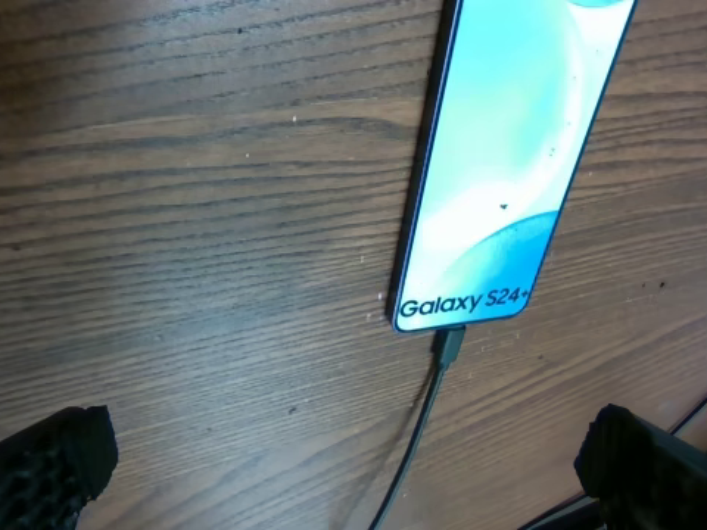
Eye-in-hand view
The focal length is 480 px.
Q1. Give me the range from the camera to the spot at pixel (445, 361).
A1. 24.1 centimetres

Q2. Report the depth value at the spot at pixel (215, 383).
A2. 19.8 centimetres

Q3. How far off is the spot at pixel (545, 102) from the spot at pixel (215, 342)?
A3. 15.7 centimetres

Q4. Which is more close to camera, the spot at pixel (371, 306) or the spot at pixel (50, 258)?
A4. the spot at pixel (50, 258)

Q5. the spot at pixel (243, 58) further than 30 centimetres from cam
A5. no

